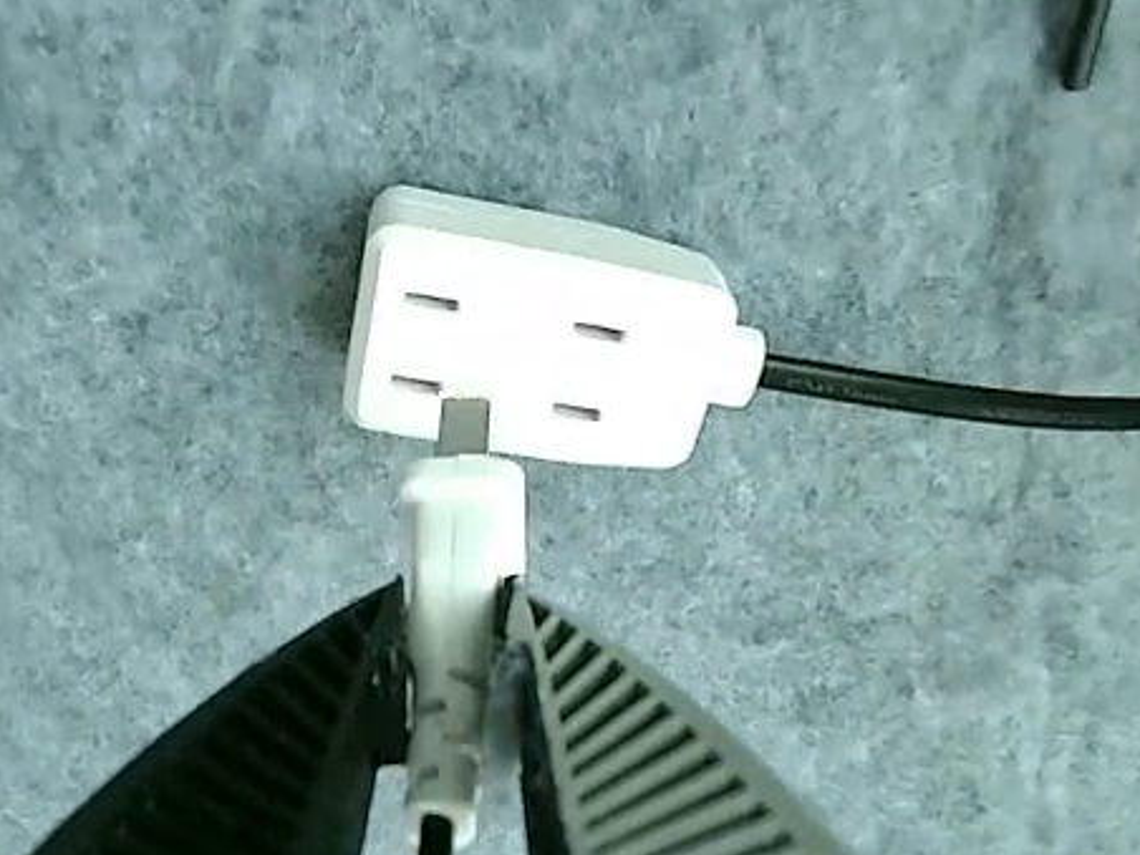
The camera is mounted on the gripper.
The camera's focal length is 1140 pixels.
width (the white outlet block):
3.2 centimeters.
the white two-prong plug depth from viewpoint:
12.9 centimeters.
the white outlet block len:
5.7 centimeters.
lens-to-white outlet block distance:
14.9 centimeters.
